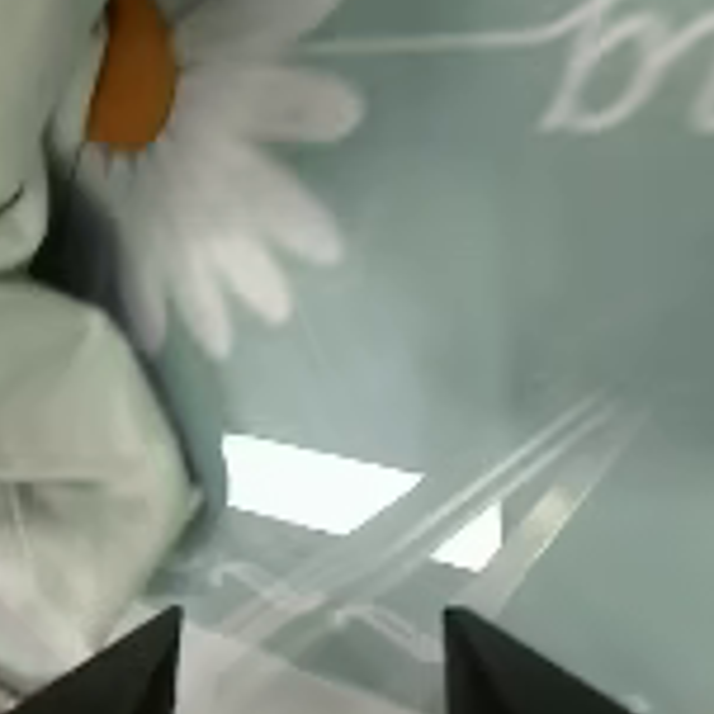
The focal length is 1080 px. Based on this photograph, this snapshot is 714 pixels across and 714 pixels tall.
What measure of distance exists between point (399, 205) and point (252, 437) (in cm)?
7.3

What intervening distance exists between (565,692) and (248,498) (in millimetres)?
115

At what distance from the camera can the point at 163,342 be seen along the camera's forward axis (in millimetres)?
252

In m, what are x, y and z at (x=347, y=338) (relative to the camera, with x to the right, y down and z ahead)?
(-0.002, -0.004, 0.217)

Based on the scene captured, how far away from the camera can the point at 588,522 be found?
0.199 meters

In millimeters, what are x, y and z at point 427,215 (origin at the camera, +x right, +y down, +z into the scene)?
(12, -25, 195)

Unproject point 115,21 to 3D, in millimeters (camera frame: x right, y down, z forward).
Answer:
(-48, -66, 217)

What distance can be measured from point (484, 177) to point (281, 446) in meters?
0.083

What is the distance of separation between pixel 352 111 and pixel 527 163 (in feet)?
0.115

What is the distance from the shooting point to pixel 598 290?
0.595 ft

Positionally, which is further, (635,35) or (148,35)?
(148,35)

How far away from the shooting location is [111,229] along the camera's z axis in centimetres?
24.8

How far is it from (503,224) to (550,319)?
1.8cm

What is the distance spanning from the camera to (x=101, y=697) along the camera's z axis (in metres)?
0.146

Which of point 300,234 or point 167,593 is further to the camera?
point 167,593

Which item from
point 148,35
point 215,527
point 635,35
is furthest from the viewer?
point 215,527

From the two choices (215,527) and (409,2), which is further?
(215,527)

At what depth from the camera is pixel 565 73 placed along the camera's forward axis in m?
0.171

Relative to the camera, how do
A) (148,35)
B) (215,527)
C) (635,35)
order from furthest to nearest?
(215,527)
(148,35)
(635,35)

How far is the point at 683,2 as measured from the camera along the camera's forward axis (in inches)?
6.21

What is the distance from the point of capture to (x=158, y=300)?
0.247 m

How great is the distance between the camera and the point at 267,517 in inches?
9.93
